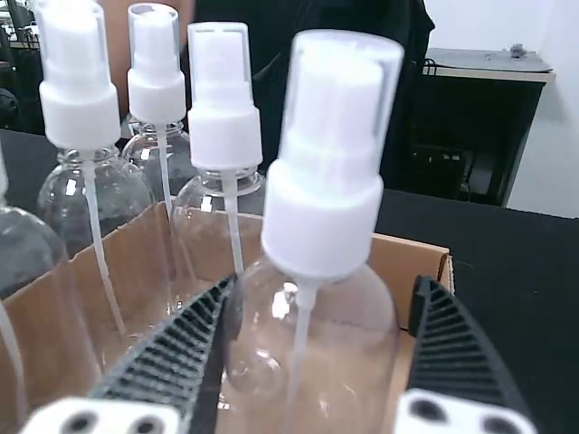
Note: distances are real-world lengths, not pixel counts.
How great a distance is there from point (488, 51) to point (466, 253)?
155.4 centimetres

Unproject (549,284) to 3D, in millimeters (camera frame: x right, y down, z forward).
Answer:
(157, 43, 244)

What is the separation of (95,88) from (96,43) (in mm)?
13

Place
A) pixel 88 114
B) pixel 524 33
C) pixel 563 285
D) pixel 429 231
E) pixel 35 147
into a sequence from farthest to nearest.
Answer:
pixel 524 33
pixel 35 147
pixel 429 231
pixel 563 285
pixel 88 114

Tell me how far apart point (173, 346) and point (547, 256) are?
26.2cm

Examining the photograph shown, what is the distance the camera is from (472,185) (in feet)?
5.290

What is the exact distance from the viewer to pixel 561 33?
4.317 ft

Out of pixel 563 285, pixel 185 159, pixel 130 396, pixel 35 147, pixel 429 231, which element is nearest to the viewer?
pixel 130 396

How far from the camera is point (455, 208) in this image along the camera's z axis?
0.320 m

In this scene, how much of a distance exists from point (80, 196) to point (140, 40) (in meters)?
0.062

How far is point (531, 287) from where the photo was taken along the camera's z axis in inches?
9.52

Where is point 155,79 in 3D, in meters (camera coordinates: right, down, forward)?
(-0.050, -0.051, 0.158)

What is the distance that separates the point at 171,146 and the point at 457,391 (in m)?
0.144

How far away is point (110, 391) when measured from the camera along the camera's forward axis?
0.269 ft

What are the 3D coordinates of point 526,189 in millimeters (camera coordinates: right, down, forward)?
(880, -80, 1505)

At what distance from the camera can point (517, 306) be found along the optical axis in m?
0.229

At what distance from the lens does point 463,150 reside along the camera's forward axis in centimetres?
156.3

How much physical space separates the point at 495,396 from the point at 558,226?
0.888 ft

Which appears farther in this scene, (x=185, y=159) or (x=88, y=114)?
(x=185, y=159)

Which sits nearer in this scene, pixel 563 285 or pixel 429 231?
pixel 563 285

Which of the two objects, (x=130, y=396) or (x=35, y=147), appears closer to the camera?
(x=130, y=396)

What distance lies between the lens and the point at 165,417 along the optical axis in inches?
2.90

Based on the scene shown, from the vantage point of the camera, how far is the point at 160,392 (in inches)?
3.24
